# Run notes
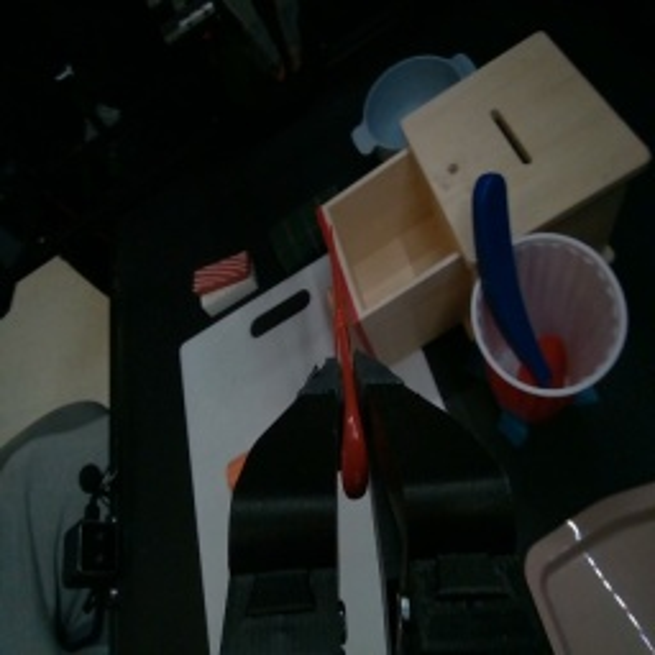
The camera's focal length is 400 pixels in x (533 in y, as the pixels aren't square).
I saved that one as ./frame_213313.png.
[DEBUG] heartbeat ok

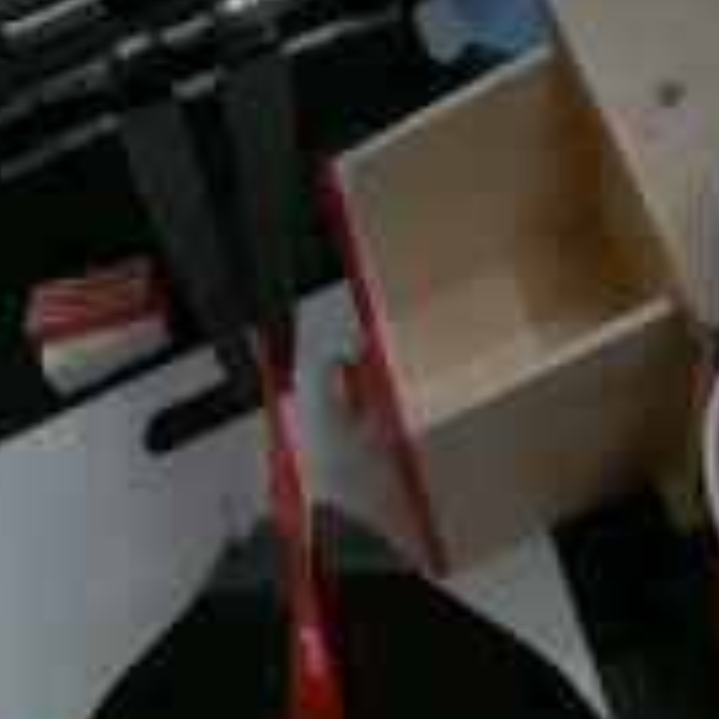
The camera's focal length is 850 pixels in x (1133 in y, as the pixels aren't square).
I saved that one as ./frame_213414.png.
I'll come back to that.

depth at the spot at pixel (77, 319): 17.5 in
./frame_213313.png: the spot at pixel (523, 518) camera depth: 13.7 in
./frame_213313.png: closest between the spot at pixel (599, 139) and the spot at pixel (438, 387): the spot at pixel (599, 139)
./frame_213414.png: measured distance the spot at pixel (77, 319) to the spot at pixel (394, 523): 7.6 in
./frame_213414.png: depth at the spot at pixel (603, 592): 14.5 in
